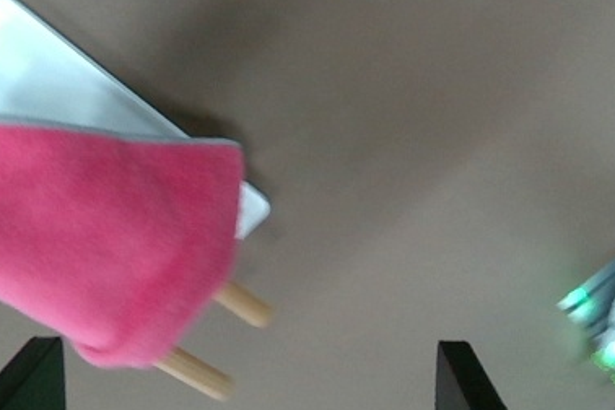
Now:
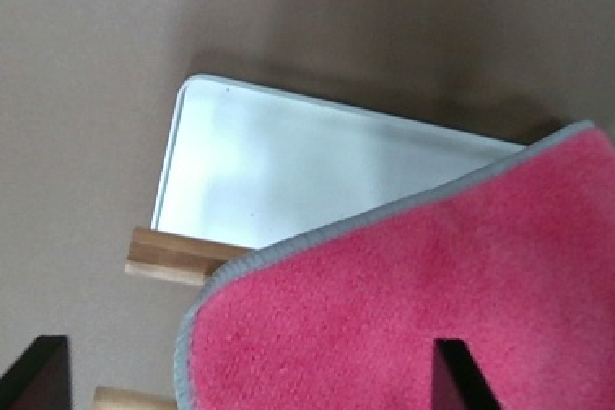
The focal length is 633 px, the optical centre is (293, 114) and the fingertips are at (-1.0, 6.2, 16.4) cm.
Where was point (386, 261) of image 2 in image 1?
[69, 154]
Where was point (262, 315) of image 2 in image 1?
out of view
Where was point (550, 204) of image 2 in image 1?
[183, 172]
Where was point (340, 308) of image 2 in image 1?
[28, 167]
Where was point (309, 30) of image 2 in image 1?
[95, 2]
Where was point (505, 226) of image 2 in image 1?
[149, 171]
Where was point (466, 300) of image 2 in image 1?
[104, 195]
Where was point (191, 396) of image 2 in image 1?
out of view
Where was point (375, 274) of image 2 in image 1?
[59, 158]
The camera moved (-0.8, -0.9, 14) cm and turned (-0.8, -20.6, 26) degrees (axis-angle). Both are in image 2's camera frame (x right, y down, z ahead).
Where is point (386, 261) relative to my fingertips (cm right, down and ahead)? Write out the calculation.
Same point in image 1: (69, 154)
Lens distortion: small
Corrected for the turn = (69, 154) rotated by (0.8, 20.6, -26) degrees = (334, 183)
Shift in y = 183 - 261 = -78 px
Pixels from centre = 183 - 114 = 69 px
Depth = (focal length * move down - pixels from centre * move ahead) / shift = (633 * (-0.9) - 69 * 14) / (-78) = (-569.7 - 966) / (-78) = -1535.7 / (-78) = 19.7 cm
Right of the camera = (x - centre x) * depth / focal length = (386 - 293) * 19.7 / 633 = 2.9 cm
Down from the camera = (y - centre y) * depth / focal length = (261 - 114) * 19.7 / 633 = 4.6 cm
From the fingertips = (right, down, depth) - fingertips = (2.9, 4.6, 19.7) - (-1.0, 6.2, 16.4) = (3.9, -1.6, 3.3) cm
Between the fingers? no
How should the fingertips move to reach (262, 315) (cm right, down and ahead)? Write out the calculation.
Same point in image 1: out of view, so can't triangulate
Depth by eye: about 18.5 cm
Right of the camera = (x - centre x) * depth / focal length = (262 - 293) * 18.5 / 633 = -0.9 cm
Down from the camera = (y - centre y) * depth / focal length = (315 - 114) * 18.5 / 633 = 5.9 cm
From the fingertips = (right, down, depth) - fingertips = (-0.9, 5.9, 18.5) - (-1.0, 6.2, 16.4) = (0.1, -0.3, 2.1) cm
Between the fingers? no
